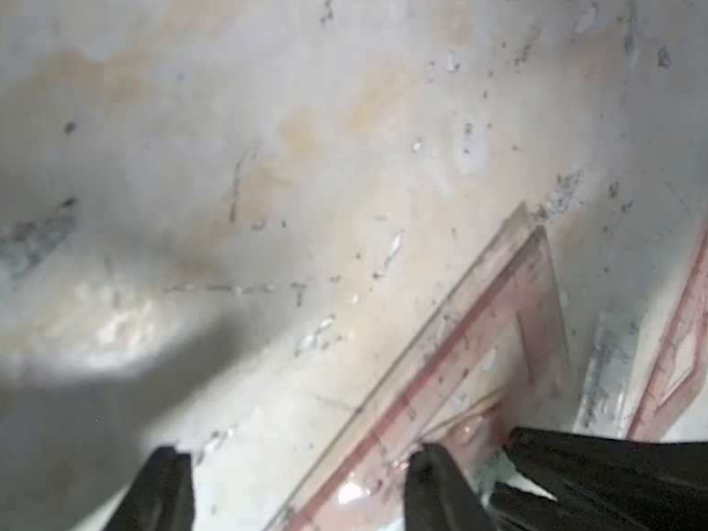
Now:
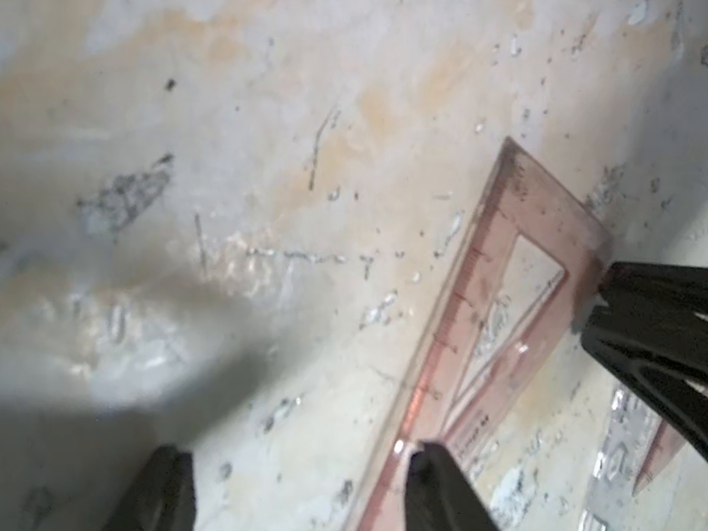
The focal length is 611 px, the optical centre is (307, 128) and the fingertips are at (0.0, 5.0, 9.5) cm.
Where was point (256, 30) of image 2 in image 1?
[162, 66]
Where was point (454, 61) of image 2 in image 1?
[384, 82]
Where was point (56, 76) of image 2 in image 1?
out of view
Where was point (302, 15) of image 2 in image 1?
[213, 47]
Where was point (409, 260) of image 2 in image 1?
[345, 283]
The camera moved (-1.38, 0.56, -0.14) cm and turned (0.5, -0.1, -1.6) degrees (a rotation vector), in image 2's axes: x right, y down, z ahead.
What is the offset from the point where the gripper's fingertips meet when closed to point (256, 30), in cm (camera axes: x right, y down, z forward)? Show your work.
Same point in image 1: (162, 66)
Lens distortion: small
Without the rotation = (162, 66) rotated by (-0.5, 0.1, 1.6) degrees = (165, 67)
Disparity in x = 165 - 256 = -91 px
Pixels from centre = 165 - 307 = -142 px
Depth = (focal length * move right - pixels from centre * move ahead) / disparity = (611 * (-1.38) - (-142) * (-0.14)) / (-91) = (-843.18 - 19.88) / (-91) = -863.06 / (-91) = 9.5 cm
Right of the camera = (x - centre x) * depth / focal length = (256 - 307) * 9.5 / 611 = -0.8 cm
Down from the camera = (y - centre y) * depth / focal length = (30 - 128) * 9.5 / 611 = -1.5 cm
From the fingertips = (right, down, depth) - fingertips = (-0.8, -1.5, 9.5) - (0.0, 5.0, 9.5) = (-0.8, -6.5, 0.0) cm
If I closed now, would that point be between the fingertips? no
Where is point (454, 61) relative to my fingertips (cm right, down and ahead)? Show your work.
Same point in image 1: (384, 82)
Lens distortion: small
Without the rotation = (384, 82) rotated by (-0.5, 0.1, 1.6) degrees = (386, 90)
Disparity in x = 386 - 454 = -68 px
Pixels from centre = 386 - 307 = 79 px
Depth = (focal length * move right - pixels from centre * move ahead) / disparity = (611 * (-1.38) - 79 * (-0.14)) / (-68) = (-843.18 - (-11.06)) / (-68) = -832.12 / (-68) = 12.2 cm
Right of the camera = (x - centre x) * depth / focal length = (454 - 307) * 12.2 / 611 = 2.9 cm
Down from the camera = (y - centre y) * depth / focal length = (61 - 128) * 12.2 / 611 = -1.3 cm
From the fingertips = (right, down, depth) - fingertips = (2.9, -1.3, 12.2) - (0.0, 5.0, 9.5) = (2.9, -6.3, 2.7) cm
If I closed now, would that point be between the fingertips? no
